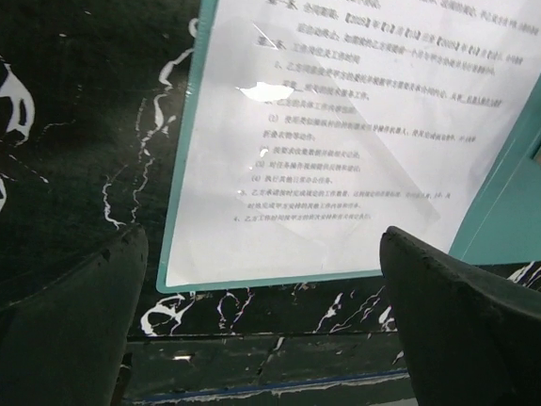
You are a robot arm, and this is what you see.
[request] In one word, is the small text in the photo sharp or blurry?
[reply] Blurry
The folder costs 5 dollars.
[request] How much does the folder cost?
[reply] The folder costs 5 dollars.
[request] How far is the sheet at pixel <348, 114> displaced sideways from the gripper fingers?
[reply] 0.045 m to the right
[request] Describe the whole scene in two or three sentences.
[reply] A white page printed with Chinese text lies on a teal folder or backing, with shiny glare on its surface. It rests on a dark, glossy surface with white marble-like veins. Two dark gripper fingers reach in from the lower left and lower right.
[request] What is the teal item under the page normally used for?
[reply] Holding papers
